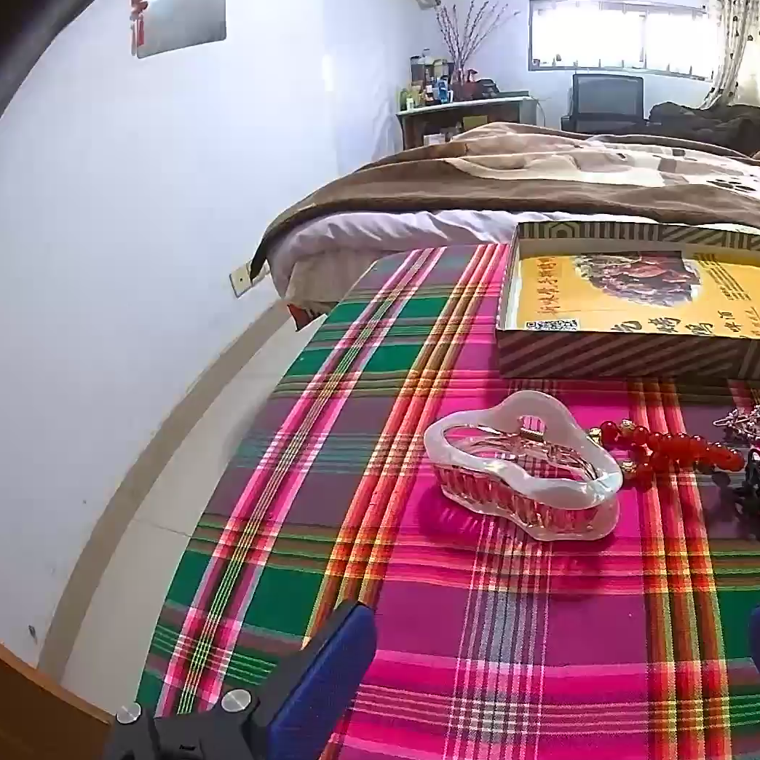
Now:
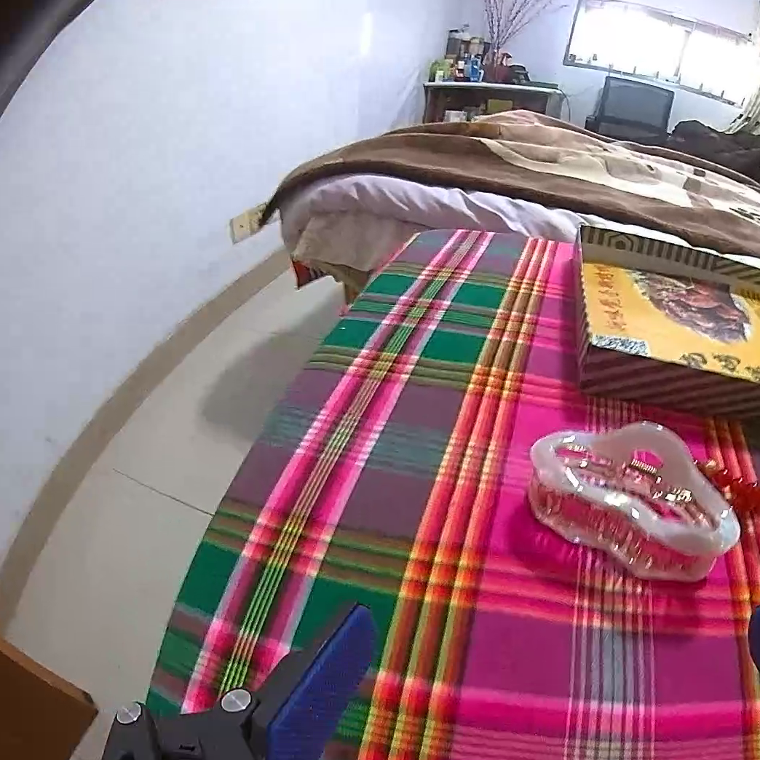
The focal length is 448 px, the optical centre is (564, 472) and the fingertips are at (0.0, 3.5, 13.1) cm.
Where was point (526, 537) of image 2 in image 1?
[434, 514]
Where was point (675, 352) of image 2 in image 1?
[608, 323]
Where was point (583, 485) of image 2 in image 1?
[465, 457]
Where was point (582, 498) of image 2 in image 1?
[464, 469]
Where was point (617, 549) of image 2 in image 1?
[515, 516]
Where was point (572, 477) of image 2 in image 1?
[455, 451]
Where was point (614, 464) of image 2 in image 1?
[505, 434]
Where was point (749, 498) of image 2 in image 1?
[666, 451]
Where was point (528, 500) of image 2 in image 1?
[438, 481]
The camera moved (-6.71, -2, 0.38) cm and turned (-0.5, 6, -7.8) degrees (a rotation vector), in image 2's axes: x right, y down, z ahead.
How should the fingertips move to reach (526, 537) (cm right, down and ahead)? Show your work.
In image 1: (434, 514)
Lens distortion: small
Without the rotation = (434, 514) rotated by (0.5, -6, 7.8) degrees = (377, 490)
Shift in x = 377 - 526 = -149 px
Pixels from centre = 377 - 564 = -187 px
Depth = (focal length × move right - pixels from centre × move ahead) / shift = (448 × (-6.71) - (-187) × 0.38) / (-149) = (-3006.08 - (-71.06)) / (-149) = -2935.02 / (-149) = 19.7 cm
Right of the camera = (x - centre x) × depth / focal length = (526 - 564) × 19.7 / 448 = -1.7 cm
Down from the camera = (y - centre y) × depth / focal length = (537 - 472) × 19.7 / 448 = 2.9 cm
From the fingertips = (right, down, depth) - fingertips = (-1.7, 2.9, 19.7) - (0.0, 3.5, 13.1) = (-1.7, -0.6, 6.6) cm
Is that point where the fingertips would close? no
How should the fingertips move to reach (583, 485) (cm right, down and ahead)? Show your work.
In image 1: (465, 457)
Lens distortion: small
Without the rotation = (465, 457) rotated by (0.5, -6, 7.8) degrees = (418, 436)
Shift in x = 418 - 583 = -165 px
Pixels from centre = 418 - 564 = -146 px
Depth = (focal length × move right - pixels from centre × move ahead) / shift = (448 × (-6.71) - (-146) × 0.38) / (-165) = (-3006.08 - (-55.48)) / (-165) = -2950.6 / (-165) = 17.9 cm
Right of the camera = (x - centre x) × depth / focal length = (583 - 564) × 17.9 / 448 = 0.8 cm
Down from the camera = (y - centre y) × depth / focal length = (485 - 472) × 17.9 / 448 = 0.5 cm
From the fingertips = (right, down, depth) - fingertips = (0.8, 0.5, 17.9) - (0.0, 3.5, 13.1) = (0.8, -3.0, 4.8) cm
Is that point where the fingertips would close? no
